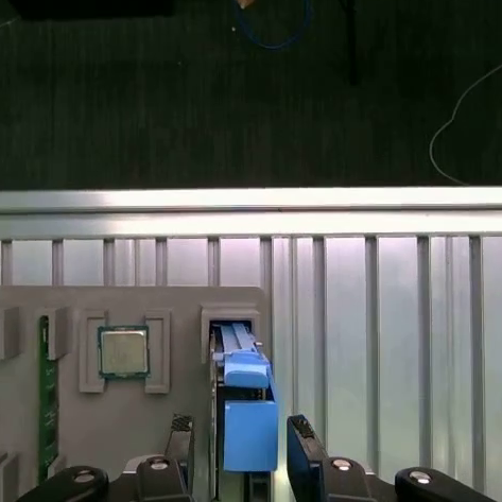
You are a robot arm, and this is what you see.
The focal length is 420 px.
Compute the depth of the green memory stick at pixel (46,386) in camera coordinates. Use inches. 11.4 inches
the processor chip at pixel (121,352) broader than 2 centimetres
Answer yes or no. Yes
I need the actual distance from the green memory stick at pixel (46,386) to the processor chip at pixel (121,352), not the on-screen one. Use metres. 0.056 metres
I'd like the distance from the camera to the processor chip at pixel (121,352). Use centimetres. 29.7 centimetres
